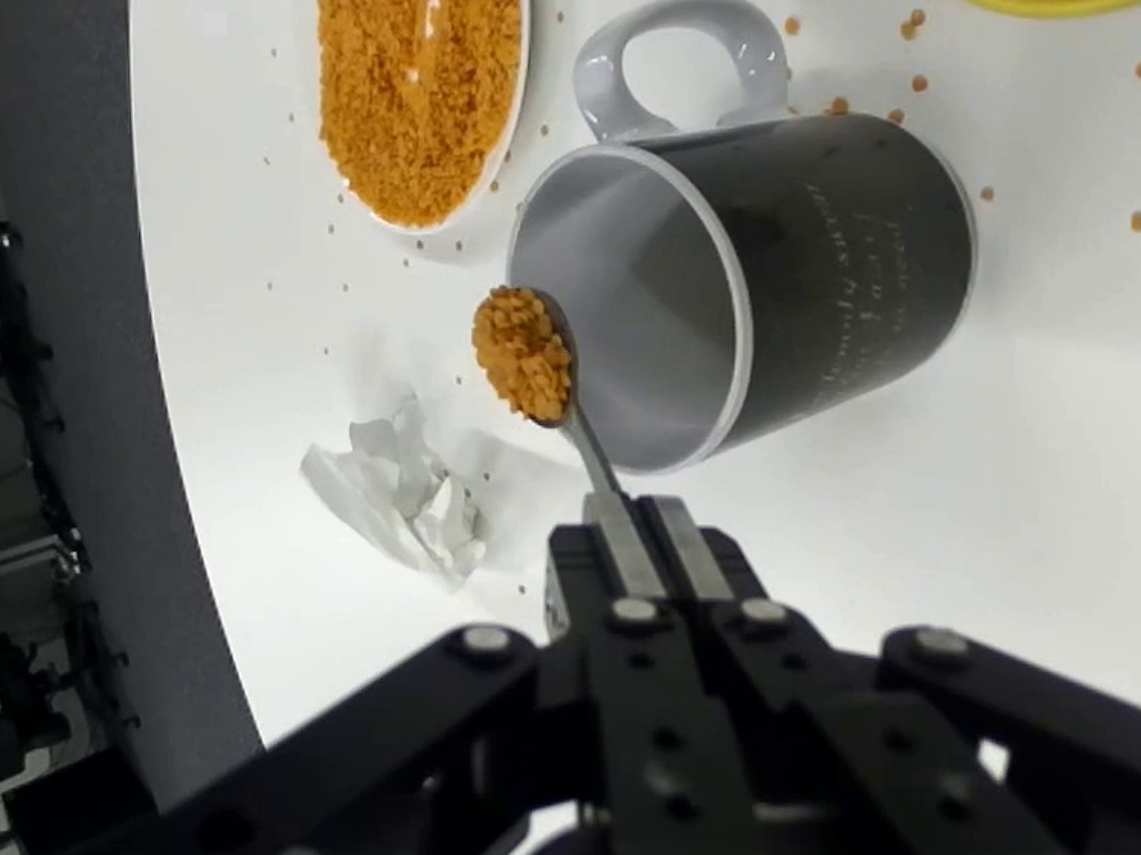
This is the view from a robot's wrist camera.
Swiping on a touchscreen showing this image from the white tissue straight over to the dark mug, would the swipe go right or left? right
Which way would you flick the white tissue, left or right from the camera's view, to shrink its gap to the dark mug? right
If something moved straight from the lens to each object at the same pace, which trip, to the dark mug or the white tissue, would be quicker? the dark mug
